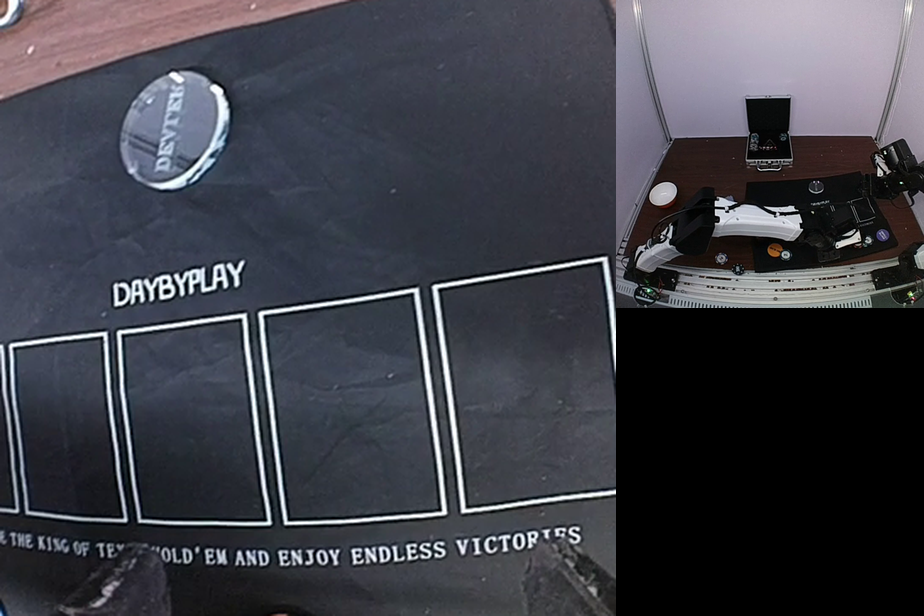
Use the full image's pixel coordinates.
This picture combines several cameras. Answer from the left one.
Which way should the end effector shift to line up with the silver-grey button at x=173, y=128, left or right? left
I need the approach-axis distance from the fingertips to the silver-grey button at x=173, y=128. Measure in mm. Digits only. 212
